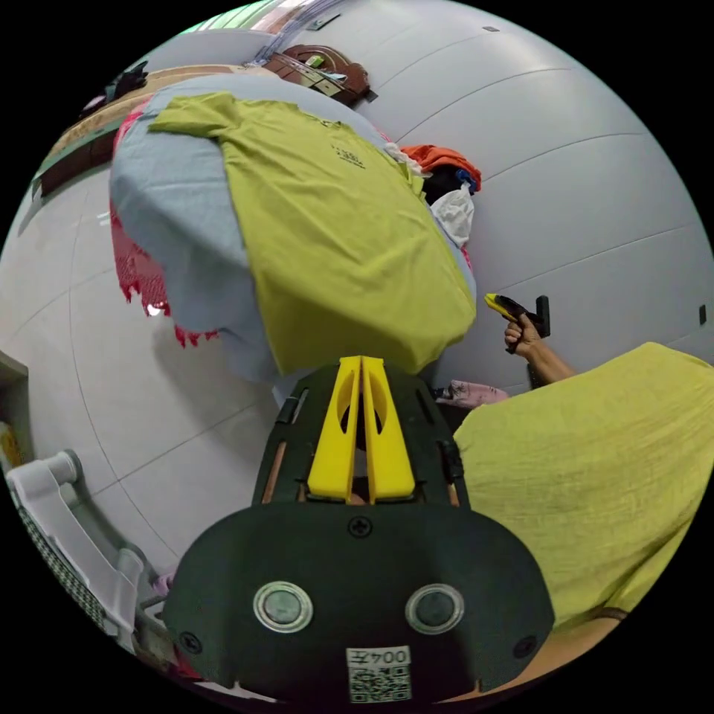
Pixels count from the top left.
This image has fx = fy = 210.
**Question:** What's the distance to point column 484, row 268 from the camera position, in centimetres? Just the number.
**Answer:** 86.2

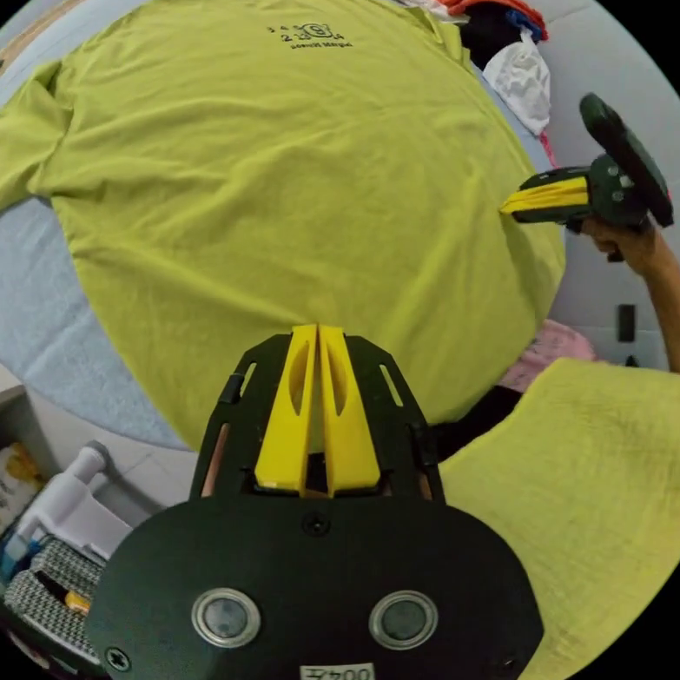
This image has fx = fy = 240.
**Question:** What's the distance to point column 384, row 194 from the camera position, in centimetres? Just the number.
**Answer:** 19.3

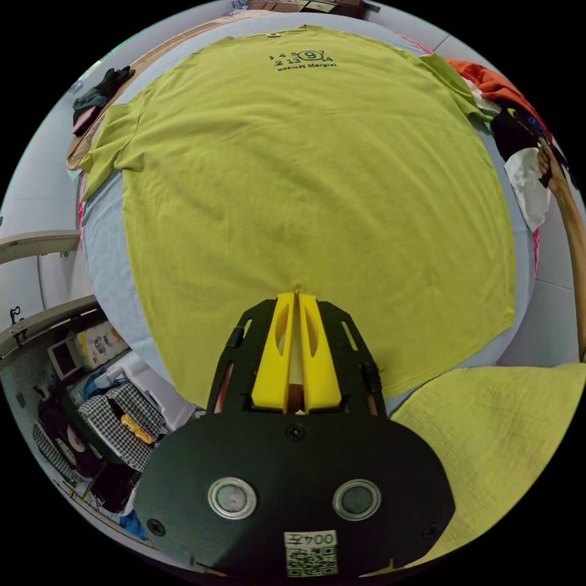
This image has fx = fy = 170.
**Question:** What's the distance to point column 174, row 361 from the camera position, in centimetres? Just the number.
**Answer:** 16.5

